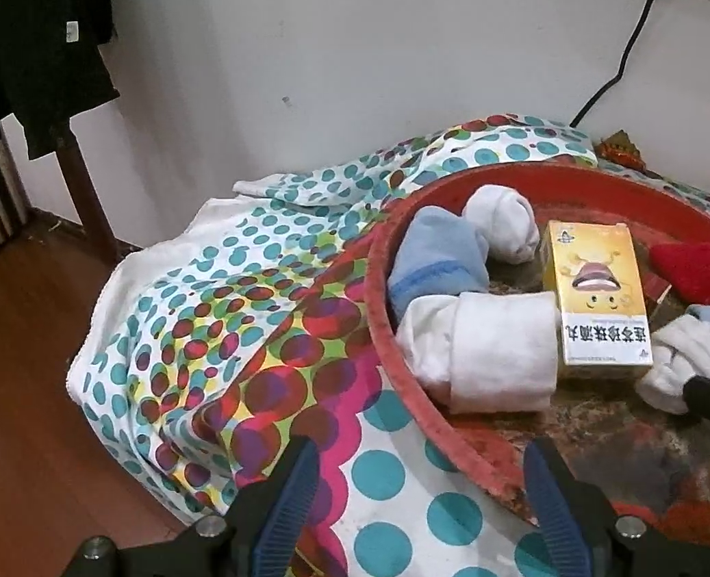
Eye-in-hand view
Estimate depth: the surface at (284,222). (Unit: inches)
The camera is 24.0 in from the surface at (284,222).

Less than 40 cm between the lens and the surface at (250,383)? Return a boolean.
True

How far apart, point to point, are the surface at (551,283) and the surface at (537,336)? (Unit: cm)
roughly 6.2 cm

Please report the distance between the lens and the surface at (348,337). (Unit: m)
0.235 m from the camera.

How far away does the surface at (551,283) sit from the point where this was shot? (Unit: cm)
It's 20.8 cm away.

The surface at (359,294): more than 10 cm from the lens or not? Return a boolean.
True

